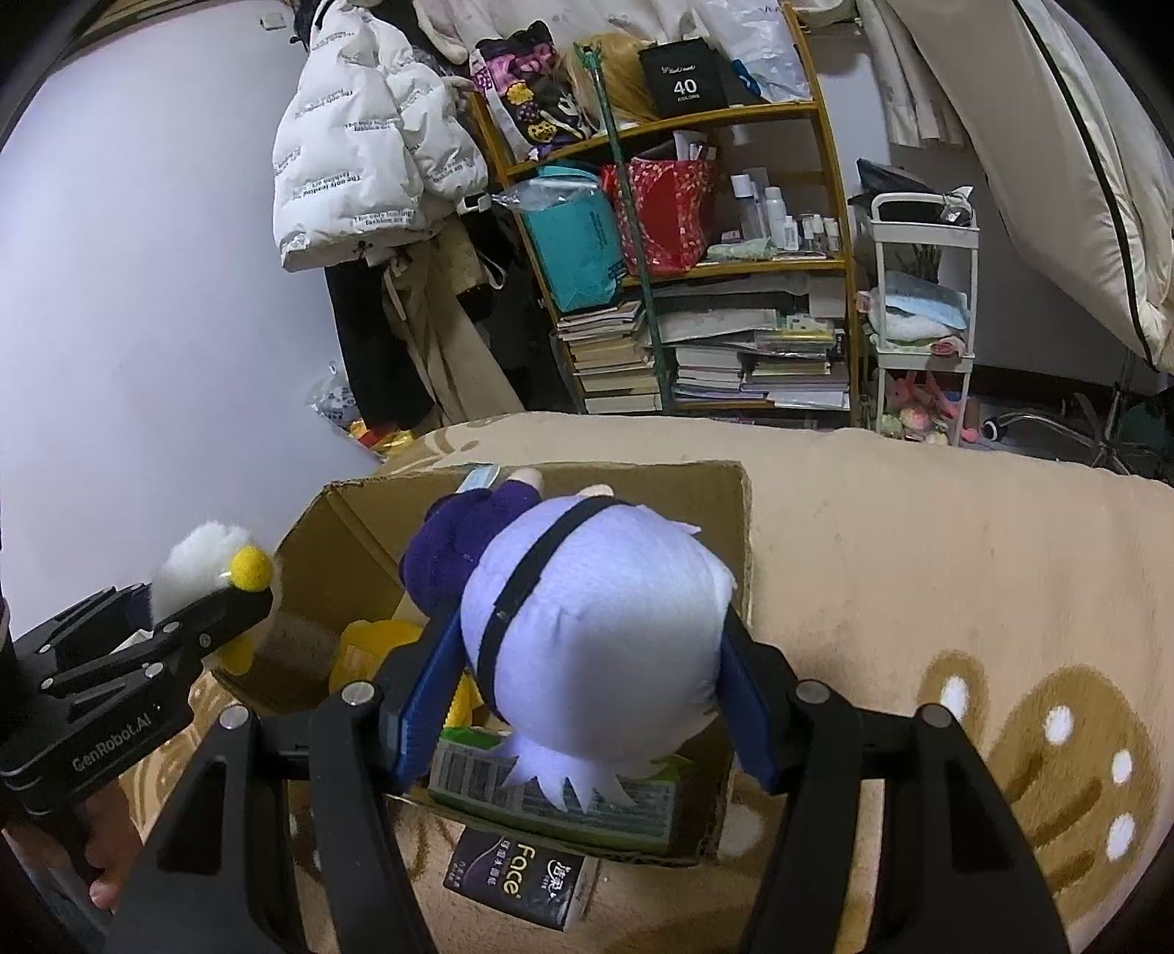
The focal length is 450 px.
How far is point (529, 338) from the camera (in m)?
1.135
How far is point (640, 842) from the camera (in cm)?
8.6
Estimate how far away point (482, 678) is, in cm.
9.3
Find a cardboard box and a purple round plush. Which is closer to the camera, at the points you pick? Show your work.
Cardboard box: pixel (340, 555), depth ≈ 25.7 cm
Purple round plush: pixel (458, 528), depth ≈ 12.5 cm
Compare the depths: 12.5 < 25.7
Closer: purple round plush
